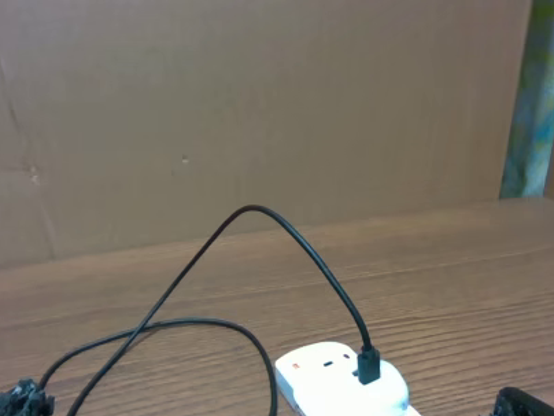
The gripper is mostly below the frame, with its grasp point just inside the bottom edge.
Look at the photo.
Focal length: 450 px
How far to go forward till I'm level with the white adapter @ (346, 411)?
1) 6.7 centimeters 2) 12.7 centimeters
2
Along the tool's up/down axis, how far is the white adapter @ (346, 411) from the gripper's pointing line?
1) 12.7 centimeters down 2) 12.7 centimeters up
1
Does the white adapter @ (346, 411) lie on the left-hand or right-hand side of the gripper?
1) left 2) right
2
